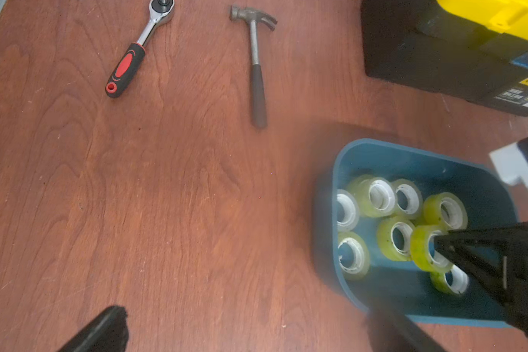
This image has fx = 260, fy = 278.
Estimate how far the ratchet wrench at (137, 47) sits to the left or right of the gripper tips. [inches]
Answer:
left: 5 inches
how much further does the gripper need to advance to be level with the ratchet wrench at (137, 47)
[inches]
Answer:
10 inches
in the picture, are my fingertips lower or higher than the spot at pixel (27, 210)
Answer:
lower
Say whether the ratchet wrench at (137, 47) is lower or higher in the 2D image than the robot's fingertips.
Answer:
higher
